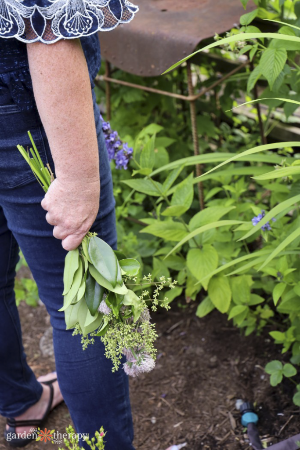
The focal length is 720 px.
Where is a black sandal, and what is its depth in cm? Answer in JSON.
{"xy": [28, 423], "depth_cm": 138.3}
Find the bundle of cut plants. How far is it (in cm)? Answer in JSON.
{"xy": [107, 293], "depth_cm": 106.2}
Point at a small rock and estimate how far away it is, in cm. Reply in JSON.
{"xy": [47, 343], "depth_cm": 166.1}
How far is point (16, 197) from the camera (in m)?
1.071
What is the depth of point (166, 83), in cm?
178.5
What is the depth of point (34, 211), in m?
1.077
